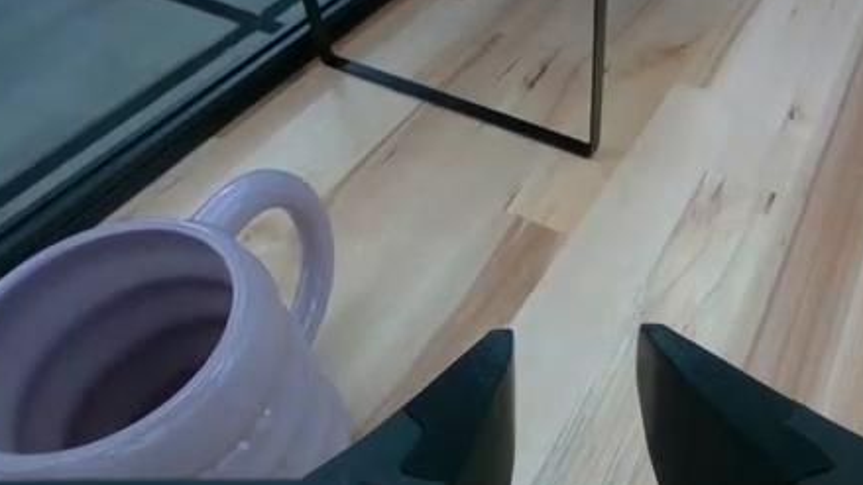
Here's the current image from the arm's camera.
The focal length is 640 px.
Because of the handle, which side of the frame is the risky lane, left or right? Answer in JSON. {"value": "left"}
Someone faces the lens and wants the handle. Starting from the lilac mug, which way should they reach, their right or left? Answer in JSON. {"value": "left"}
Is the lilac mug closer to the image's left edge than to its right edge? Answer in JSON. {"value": "yes"}
